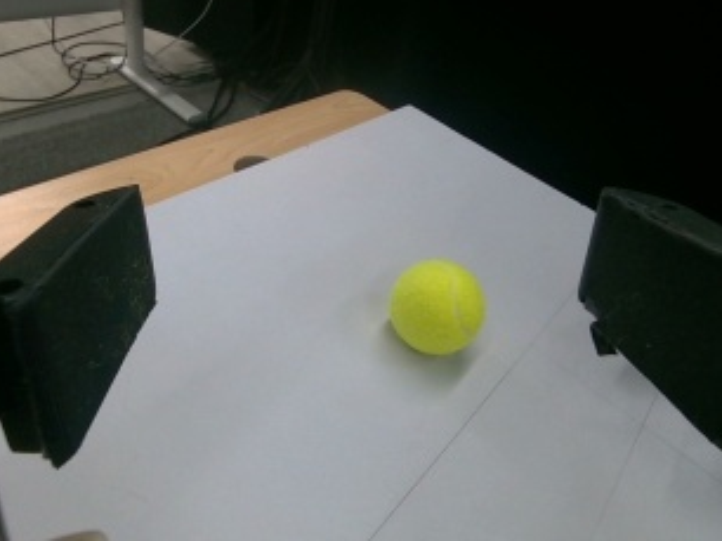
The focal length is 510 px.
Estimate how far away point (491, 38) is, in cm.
118.2
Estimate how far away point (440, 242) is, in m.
0.480
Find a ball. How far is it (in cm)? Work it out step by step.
Location: (437, 305)
Edge pixels: (437, 258), (437, 355)
Size in the image = 355 − 258 = 97 px
Physical size ≈ 6.6 cm
Distance = focal length × physical size / size in the image = 510 × 6.6 / 97 = 34.7 cm
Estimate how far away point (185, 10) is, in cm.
187.8
